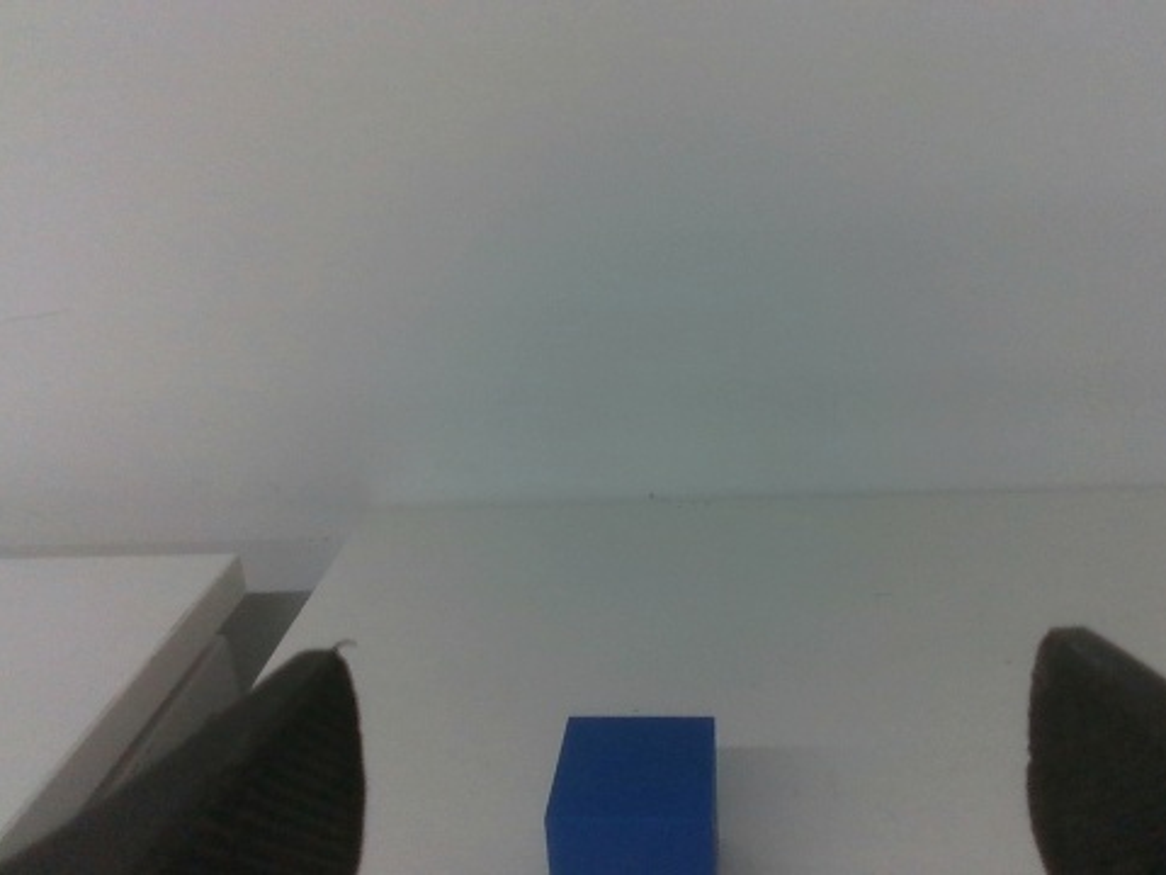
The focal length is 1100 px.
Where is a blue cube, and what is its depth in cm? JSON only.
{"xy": [632, 791], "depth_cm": 34.7}
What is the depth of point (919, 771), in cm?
42.5
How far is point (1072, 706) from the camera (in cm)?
10.5
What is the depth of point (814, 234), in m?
0.599
